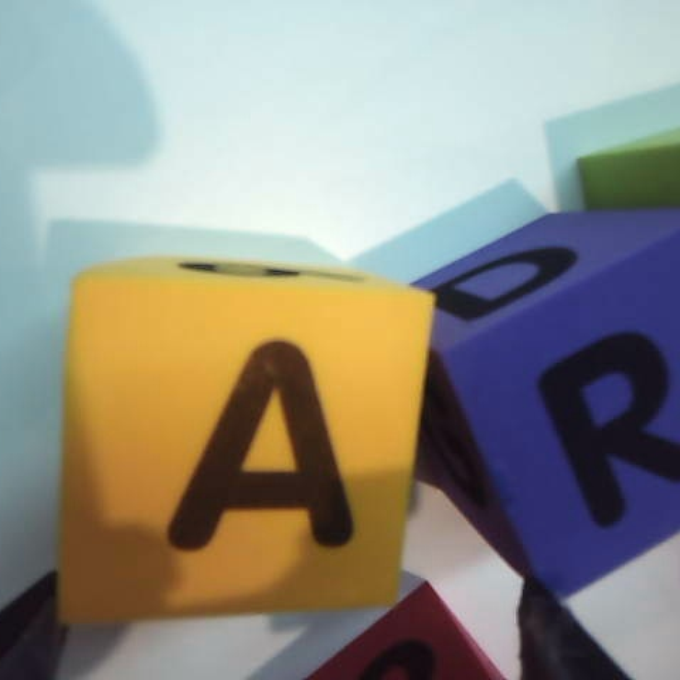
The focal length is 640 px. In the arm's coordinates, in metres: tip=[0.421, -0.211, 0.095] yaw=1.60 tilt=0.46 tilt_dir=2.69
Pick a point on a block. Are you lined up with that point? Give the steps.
Block: at (244, 446)
Where the gripper would land: (288, 592)
Error right in the image ~ -0.007 m
Error up in the image ~ 0.023 m
Image right, in the arm's axes = (cos(yaw), sin(yaw)) = (cos(1.60), sin(1.60)) = (-0.029, 1.000)
Image up, in the arm's axes = (-sin(yaw), cos(yaw)) = (-1.000, -0.029)
Move = error right * image right + error up * image up = -0.007 * (-0.029, 1.000) + 0.023 * (-1.000, -0.029) = (-0.023, -0.008) m
Target = tip + move = (0.421, -0.211) + (-0.023, -0.008) = (0.398, -0.219) m
Distance to move = sqrt((-0.023)**2 + (-0.008)**2) = 0.024 m
Lined up (within 0.02 m)? 0.024 >= 0.02, so no
